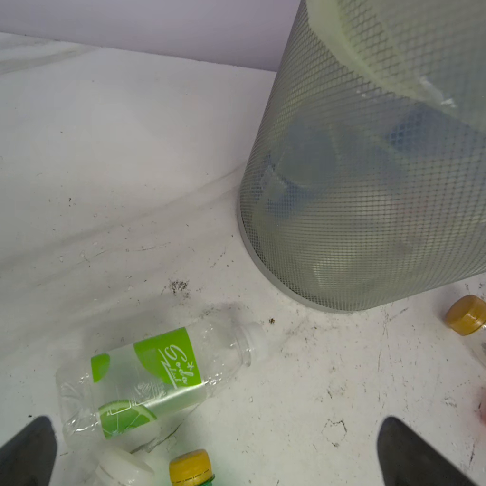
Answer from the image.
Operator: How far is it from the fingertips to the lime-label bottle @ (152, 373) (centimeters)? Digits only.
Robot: 14.6
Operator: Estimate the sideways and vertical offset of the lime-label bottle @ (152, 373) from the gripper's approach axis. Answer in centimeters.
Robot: 4.6 to the left, then 8.6 down
